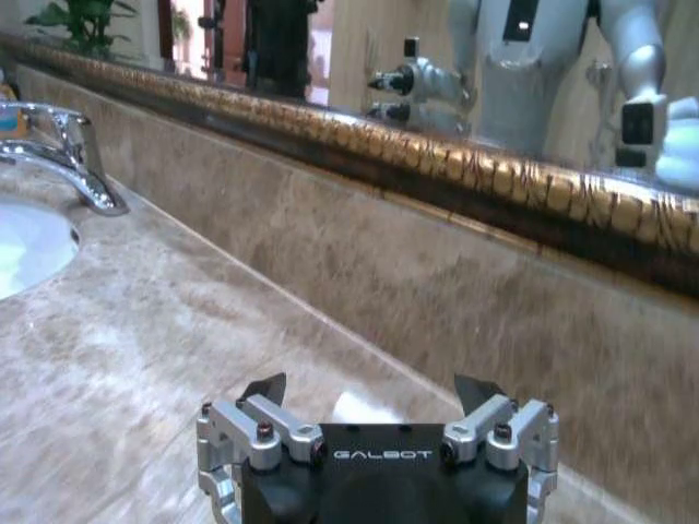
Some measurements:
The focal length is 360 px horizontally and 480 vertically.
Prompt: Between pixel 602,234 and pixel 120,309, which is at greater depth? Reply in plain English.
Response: Pixel 120,309 is more distant.

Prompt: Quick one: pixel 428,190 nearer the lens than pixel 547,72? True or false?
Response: true

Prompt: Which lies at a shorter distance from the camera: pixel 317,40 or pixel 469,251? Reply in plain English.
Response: Pixel 469,251 is closer.

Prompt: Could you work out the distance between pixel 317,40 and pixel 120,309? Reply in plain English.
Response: My estimate is 1.515 meters.

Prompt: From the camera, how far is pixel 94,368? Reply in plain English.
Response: Close to 0.322 meters.

